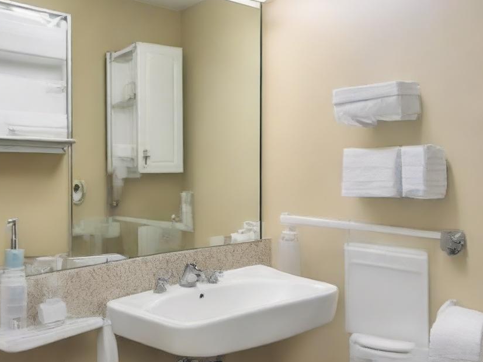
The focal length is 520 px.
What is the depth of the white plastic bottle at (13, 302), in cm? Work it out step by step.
Opposite edges: (14, 268), (12, 329)
Actual size ≈ 19.1 cm
Apparent size = √((14 − 12)² + (329 − 268)²) = 61 px
Depth = focal length × actual size / apparent size = 520 × 19.1 / 61 = 162.8 cm
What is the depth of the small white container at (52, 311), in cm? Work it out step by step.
Opposite edges: (37, 311), (67, 311)
Actual size ≈ 9.6 cm
Apparent size = 67 − 37 = 30 px
Depth = focal length × actual size / apparent size = 520 × 9.6 / 30 = 166.4 cm
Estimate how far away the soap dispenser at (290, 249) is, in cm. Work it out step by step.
Opposite edges: (289, 228), (289, 273)
Actual size ≈ 20.2 cm
Apparent size = 273 − 228 = 45 px
Depth = focal length × actual size / apparent size = 520 × 20.2 / 45 = 233.4 cm
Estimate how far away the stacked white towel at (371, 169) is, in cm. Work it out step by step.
Opposite edges: (341, 172), (400, 172)
Actual size ≈ 21.5 cm
Apparent size = 400 − 341 = 59 px
Depth = focal length × actual size / apparent size = 520 × 21.5 / 59 = 189.5 cm
